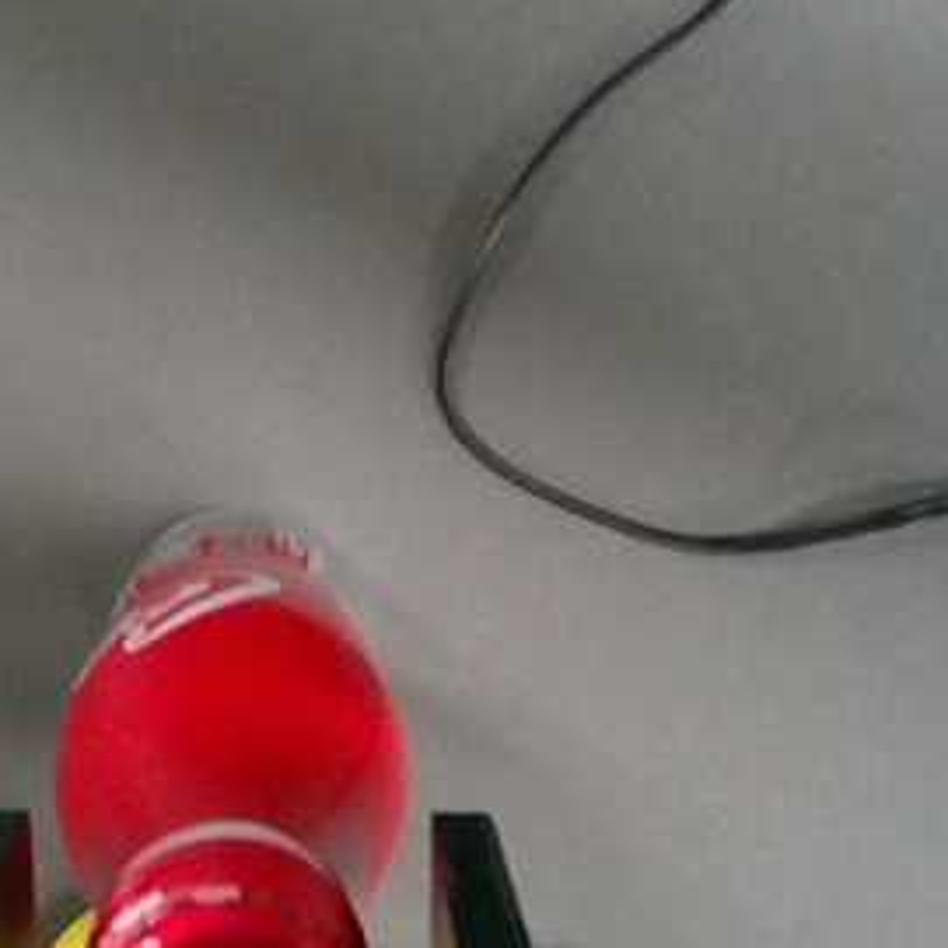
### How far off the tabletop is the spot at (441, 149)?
0.0 cm

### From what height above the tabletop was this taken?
29.6 cm

